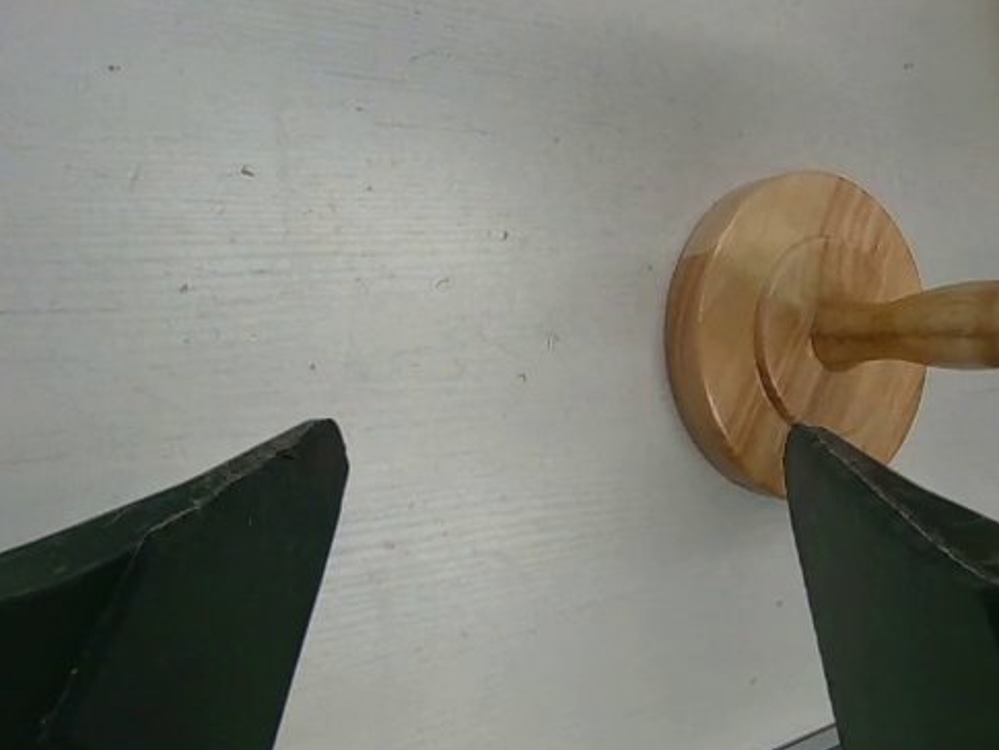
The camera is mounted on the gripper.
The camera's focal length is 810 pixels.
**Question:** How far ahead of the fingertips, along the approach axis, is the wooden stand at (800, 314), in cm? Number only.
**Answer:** 15.8

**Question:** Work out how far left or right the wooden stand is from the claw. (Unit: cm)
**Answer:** right: 9.7

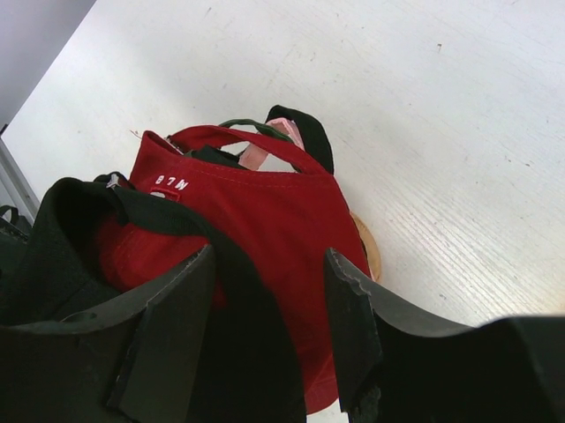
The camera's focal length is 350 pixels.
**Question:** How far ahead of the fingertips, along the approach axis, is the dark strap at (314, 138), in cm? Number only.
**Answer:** 8.3

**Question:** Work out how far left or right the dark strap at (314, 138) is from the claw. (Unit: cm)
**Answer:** right: 2.5

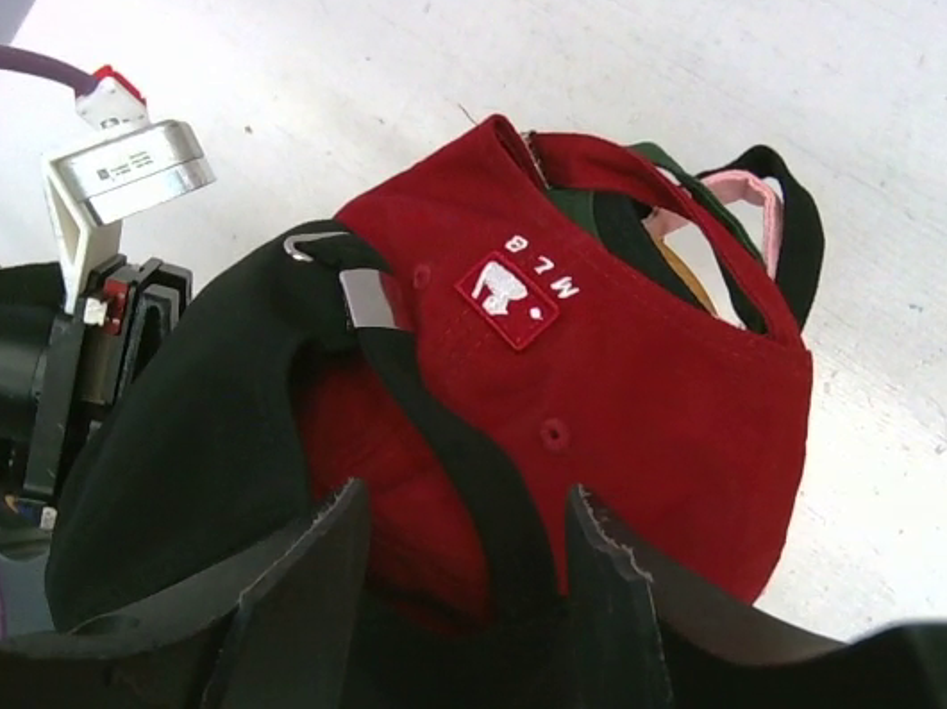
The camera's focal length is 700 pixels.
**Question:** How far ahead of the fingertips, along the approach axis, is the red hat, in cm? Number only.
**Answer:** 4.1

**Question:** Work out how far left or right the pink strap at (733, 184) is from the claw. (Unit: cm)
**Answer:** right: 8.3

